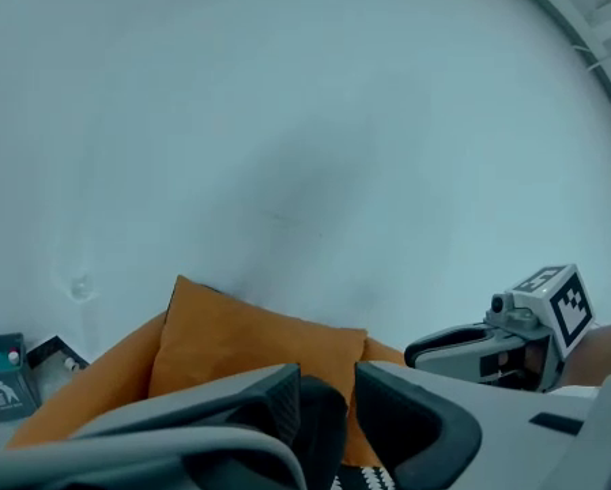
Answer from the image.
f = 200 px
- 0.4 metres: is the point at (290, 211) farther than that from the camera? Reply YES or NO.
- YES
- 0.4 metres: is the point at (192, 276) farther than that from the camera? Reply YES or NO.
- YES
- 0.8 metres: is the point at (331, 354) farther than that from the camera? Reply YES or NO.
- NO
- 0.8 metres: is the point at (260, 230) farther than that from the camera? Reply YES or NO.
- NO
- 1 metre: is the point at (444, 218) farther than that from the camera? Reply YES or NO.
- NO
